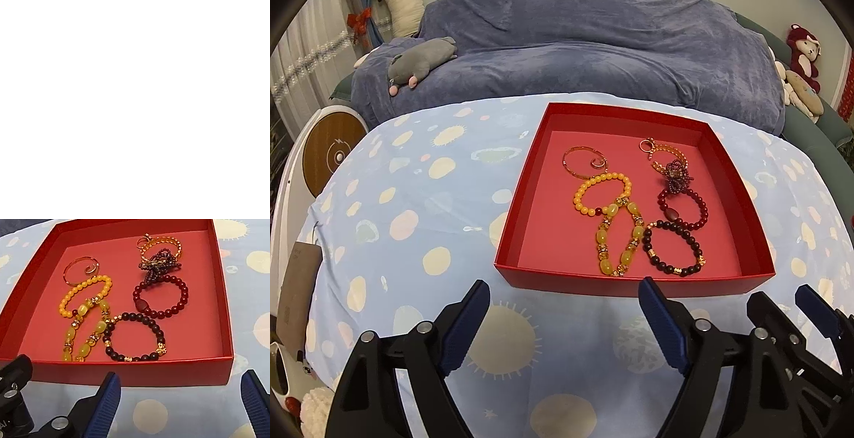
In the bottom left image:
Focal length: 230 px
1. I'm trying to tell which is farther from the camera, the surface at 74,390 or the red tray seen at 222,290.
The surface at 74,390
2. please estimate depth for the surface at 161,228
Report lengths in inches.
12.9in
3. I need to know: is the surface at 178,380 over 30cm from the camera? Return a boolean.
False
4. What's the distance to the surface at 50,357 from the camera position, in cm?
25.0cm
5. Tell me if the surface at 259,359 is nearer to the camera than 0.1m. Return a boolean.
False
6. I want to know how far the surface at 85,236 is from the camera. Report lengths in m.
0.357m
